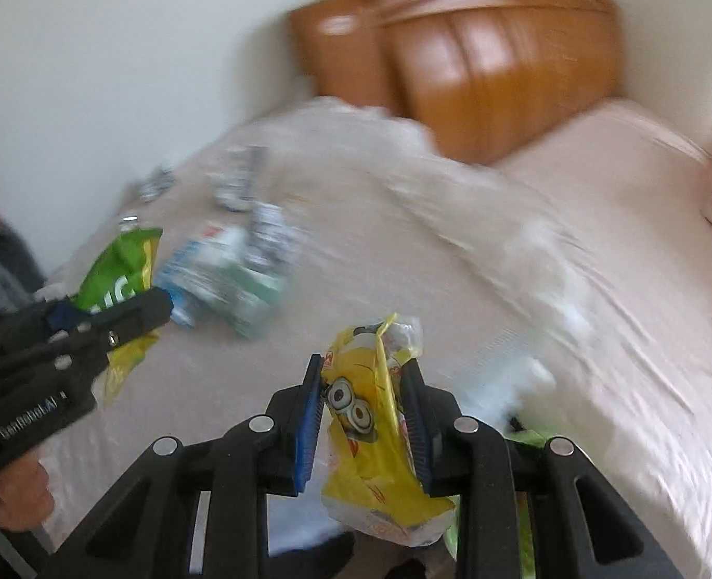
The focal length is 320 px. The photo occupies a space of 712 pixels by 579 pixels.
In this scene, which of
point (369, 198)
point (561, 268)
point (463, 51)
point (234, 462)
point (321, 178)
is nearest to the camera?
point (234, 462)

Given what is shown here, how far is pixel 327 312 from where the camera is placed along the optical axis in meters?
0.287

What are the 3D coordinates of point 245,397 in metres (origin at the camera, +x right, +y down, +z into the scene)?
(-0.097, 0.094, 0.258)

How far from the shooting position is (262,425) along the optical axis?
0.250 feet

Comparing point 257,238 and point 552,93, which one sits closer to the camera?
point 257,238

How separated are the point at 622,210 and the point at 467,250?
28.44 inches

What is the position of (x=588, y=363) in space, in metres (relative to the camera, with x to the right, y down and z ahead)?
(0.437, 0.141, 0.475)

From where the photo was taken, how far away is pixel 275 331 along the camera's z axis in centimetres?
28.7

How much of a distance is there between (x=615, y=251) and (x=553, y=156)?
356 mm

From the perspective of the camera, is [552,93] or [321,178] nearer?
[321,178]

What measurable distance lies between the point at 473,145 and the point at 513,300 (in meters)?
0.573

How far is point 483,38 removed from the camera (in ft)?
1.659

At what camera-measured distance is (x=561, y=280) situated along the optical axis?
246mm

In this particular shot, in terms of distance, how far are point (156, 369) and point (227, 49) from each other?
53.9cm

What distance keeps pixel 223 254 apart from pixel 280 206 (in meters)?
0.131

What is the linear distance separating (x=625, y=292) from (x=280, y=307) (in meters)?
0.701

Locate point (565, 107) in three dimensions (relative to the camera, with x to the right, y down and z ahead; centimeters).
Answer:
(69.2, -60.0, 76.1)

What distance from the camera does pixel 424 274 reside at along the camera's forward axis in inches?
11.26

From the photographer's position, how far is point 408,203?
13.09 inches

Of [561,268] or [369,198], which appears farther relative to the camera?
[369,198]

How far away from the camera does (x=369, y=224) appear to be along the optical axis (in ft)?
1.086

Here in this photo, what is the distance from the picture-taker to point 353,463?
97 millimetres

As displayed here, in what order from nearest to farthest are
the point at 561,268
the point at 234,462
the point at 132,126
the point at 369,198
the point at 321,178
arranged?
the point at 234,462 → the point at 561,268 → the point at 369,198 → the point at 321,178 → the point at 132,126
